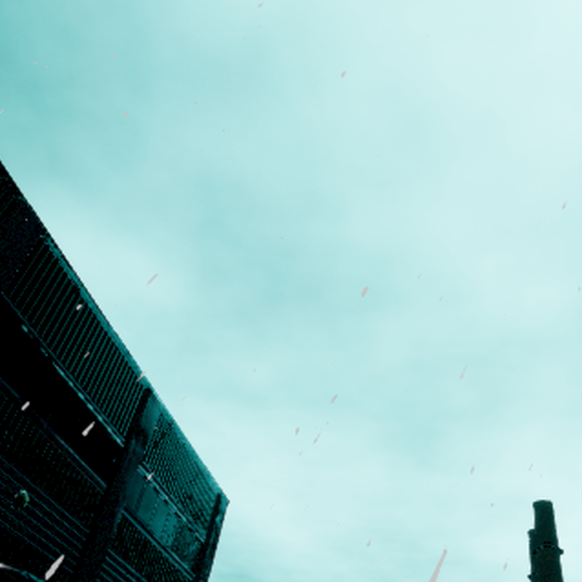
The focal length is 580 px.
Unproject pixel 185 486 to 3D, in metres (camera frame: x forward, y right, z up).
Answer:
(23.72, -4.42, -8.24)

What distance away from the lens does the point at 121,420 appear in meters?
19.9

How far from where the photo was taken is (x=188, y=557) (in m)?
23.7

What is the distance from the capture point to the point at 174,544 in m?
22.7

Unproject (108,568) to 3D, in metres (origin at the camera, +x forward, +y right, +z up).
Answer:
(18.31, -5.95, -9.08)

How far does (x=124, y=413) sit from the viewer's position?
20139 mm

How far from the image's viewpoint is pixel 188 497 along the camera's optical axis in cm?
2394

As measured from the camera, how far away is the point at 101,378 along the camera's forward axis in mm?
19080

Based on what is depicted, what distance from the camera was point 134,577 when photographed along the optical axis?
19583mm

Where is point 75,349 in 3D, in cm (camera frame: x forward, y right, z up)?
(1805, -642, -191)

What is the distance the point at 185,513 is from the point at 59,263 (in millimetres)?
11677

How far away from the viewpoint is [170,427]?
23018 mm

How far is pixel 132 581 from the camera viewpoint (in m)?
19.5
